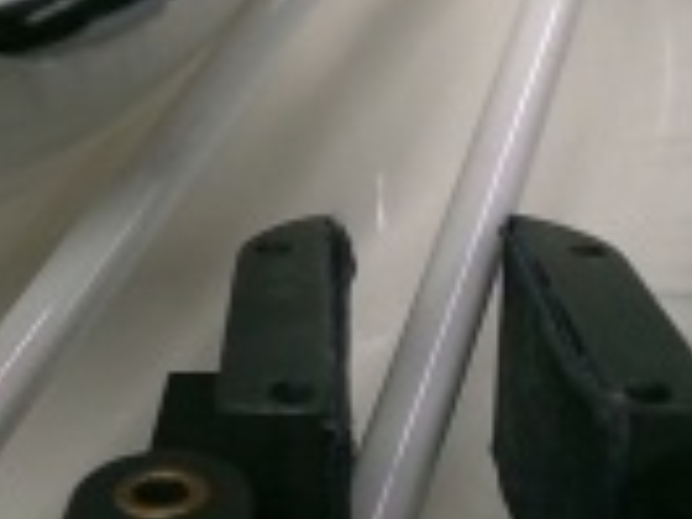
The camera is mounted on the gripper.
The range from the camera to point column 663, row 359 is 7.7 cm.
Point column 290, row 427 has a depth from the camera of 7.2 cm.
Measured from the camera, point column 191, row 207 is 14.4 cm away.
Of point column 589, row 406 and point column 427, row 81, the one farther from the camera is point column 427, row 81.
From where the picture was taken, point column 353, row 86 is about 14.9 cm away.
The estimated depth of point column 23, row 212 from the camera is 14.4 cm.
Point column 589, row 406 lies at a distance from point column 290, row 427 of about 2.0 cm.
